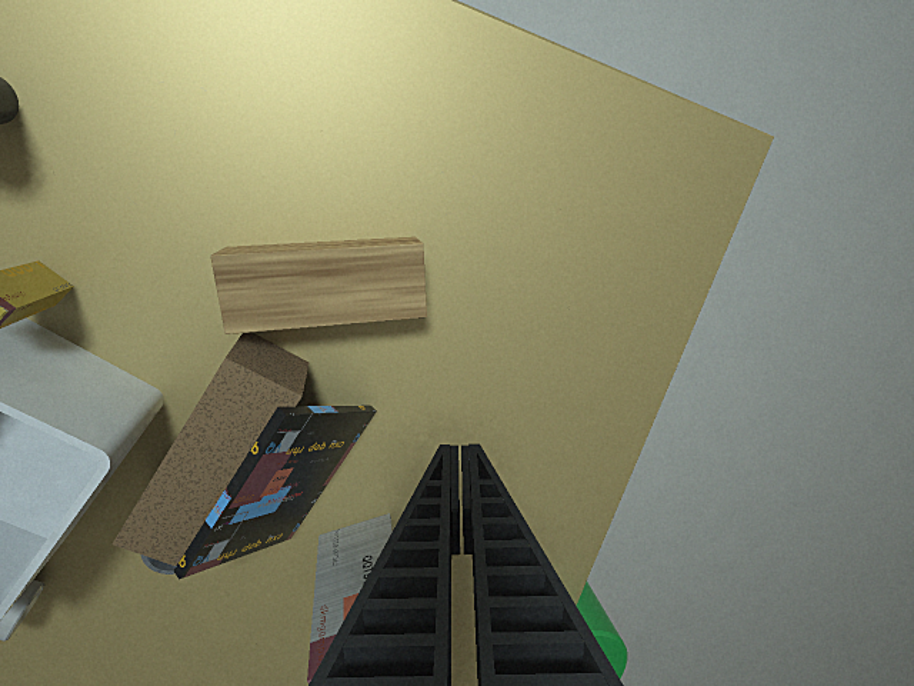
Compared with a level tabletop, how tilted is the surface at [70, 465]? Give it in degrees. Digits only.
0
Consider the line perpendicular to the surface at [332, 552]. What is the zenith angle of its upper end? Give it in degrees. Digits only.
90
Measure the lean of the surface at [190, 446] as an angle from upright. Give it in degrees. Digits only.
90
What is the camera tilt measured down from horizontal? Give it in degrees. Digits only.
68
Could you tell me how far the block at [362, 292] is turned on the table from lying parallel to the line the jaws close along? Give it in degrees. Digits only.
1
